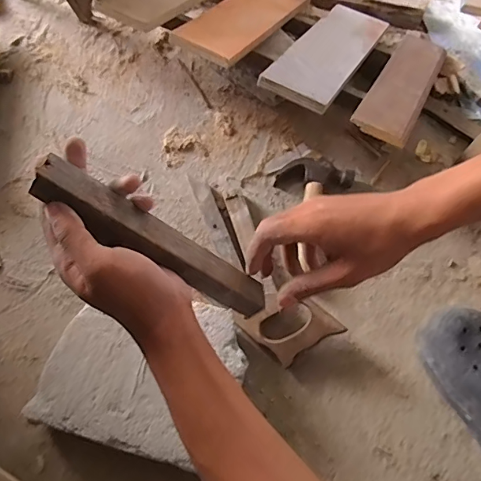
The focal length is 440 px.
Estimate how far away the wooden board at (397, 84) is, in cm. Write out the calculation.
Edges: (427, 39), (376, 139)
Physical span ≈ 19.1 cm
Span in the image = sqrt((427 - 376)^2 + (139 - 39)^2) = 112 px
Depth = focal length * physical span / span in the image = 440 * 19.1 / 112 = 75.0 cm
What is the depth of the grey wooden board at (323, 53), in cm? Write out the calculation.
Edges: (357, 11), (288, 100)
Physical span ≈ 19.4 cm
Span in the image = sqrt((357 - 288)^2 + (100 - 11)^2) = 113 px
Depth = focal length * physical span / span in the image = 440 * 19.4 / 113 = 75.5 cm
